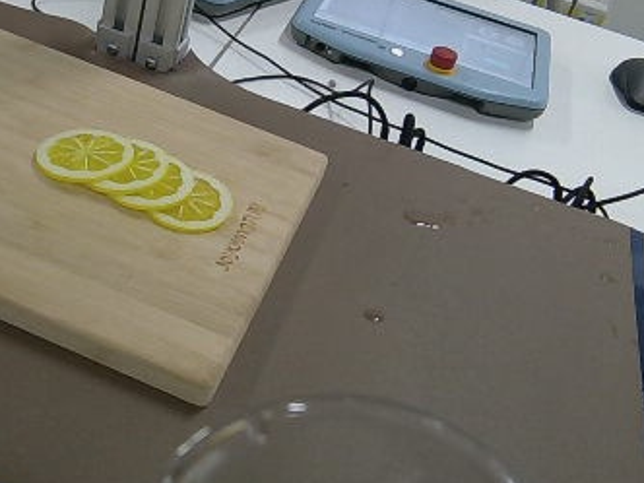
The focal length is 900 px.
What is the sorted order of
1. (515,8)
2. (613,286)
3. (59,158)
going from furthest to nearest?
(515,8), (613,286), (59,158)

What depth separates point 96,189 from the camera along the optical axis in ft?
1.718

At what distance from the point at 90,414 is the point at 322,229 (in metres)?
0.217

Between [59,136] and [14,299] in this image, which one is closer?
[14,299]

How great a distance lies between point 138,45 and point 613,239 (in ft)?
1.253

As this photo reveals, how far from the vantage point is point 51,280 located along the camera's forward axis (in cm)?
46.4

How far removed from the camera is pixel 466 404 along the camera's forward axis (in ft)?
1.670

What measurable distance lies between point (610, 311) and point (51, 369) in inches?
14.35

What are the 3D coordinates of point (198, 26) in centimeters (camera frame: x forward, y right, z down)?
(98.2, -13.7, -24.1)

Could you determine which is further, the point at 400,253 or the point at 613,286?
the point at 613,286

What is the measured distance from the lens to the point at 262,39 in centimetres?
99.9

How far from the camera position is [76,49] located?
2.173 feet

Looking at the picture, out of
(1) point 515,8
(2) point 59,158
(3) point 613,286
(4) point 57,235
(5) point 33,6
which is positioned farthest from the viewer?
(1) point 515,8

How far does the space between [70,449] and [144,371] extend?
0.054 metres

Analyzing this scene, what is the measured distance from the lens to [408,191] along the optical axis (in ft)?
2.146

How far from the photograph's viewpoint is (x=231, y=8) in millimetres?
1014

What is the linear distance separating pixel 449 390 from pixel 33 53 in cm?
37.0

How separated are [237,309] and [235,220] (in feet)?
0.249

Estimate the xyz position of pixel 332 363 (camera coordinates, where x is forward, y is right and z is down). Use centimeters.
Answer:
(50.2, 0.5, 6.7)

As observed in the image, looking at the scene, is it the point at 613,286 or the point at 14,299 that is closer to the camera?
the point at 14,299

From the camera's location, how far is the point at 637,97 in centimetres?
112.3

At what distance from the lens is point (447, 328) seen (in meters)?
0.553

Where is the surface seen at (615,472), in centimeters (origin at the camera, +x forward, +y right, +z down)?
(50.3, 15.6, 12.2)
